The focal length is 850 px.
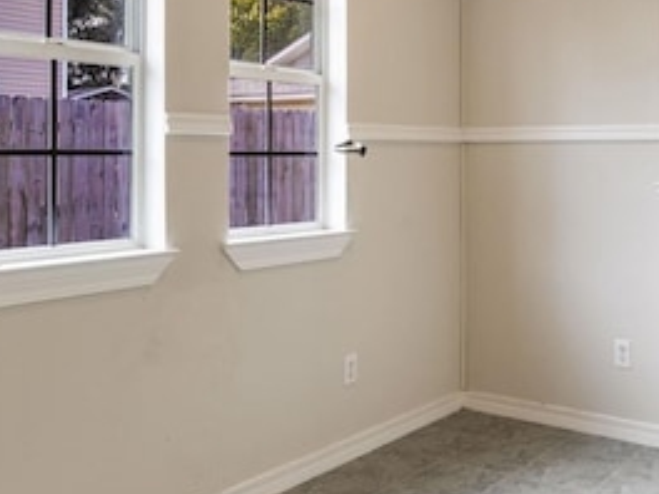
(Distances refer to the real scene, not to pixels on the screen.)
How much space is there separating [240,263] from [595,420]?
6.00ft

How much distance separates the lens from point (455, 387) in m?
4.21

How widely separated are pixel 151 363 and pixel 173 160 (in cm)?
64

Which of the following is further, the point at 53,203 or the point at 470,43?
the point at 470,43

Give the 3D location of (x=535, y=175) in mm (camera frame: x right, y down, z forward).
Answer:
(970, -335, 3903)

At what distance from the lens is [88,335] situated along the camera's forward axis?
261 cm

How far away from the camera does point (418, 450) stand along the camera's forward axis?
3.65m

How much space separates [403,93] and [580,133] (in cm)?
82

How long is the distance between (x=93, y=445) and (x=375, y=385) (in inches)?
54.3

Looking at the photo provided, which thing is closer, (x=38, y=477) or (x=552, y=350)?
(x=38, y=477)

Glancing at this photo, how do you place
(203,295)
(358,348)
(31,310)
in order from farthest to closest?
(358,348), (203,295), (31,310)

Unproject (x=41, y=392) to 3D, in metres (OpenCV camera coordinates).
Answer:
(-0.79, 0.40, 2.52)

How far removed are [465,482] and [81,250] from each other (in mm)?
1661

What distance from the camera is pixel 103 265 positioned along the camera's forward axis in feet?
8.55

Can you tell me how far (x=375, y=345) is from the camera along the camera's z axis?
3694 mm

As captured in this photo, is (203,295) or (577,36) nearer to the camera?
(203,295)

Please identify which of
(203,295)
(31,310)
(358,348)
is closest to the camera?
(31,310)

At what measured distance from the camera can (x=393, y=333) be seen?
149 inches

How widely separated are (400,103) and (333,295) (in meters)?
0.92

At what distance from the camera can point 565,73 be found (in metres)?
3.74

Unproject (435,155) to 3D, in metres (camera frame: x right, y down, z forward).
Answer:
(0.51, -0.43, 3.97)

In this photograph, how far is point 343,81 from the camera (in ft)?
11.3

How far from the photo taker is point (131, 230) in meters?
2.82
